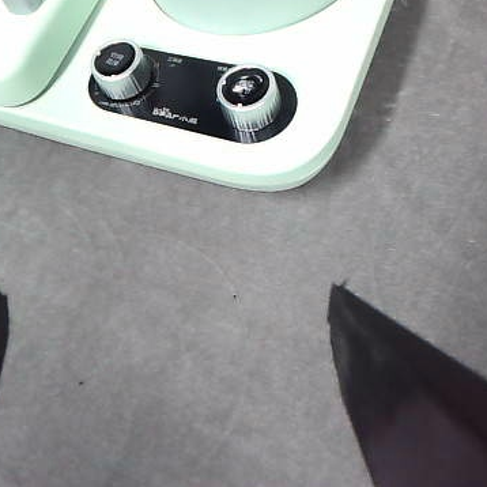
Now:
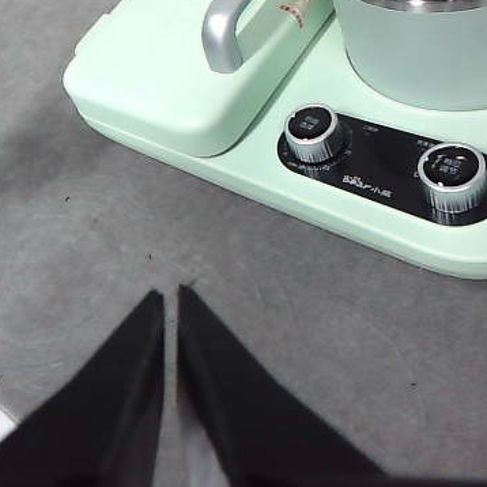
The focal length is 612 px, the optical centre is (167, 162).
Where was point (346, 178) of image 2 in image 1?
[155, 111]
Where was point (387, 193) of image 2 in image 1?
[193, 121]
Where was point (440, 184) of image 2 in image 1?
[238, 105]
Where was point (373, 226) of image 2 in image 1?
[183, 153]
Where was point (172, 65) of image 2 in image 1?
out of view
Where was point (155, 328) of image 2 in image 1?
on the gripper
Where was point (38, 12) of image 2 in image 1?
out of view
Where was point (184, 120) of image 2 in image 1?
out of view
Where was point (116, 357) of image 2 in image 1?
on the gripper
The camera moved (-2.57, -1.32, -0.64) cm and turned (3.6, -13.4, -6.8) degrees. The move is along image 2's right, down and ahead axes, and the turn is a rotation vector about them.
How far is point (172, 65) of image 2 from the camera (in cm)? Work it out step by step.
Same point in image 1: out of view, so can't triangulate
Estimated depth ≈ 44.1 cm
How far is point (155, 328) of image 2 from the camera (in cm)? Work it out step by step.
Same point in image 1: it moves with the camera, so can't triangulate
Estimated depth ≈ 10.4 cm
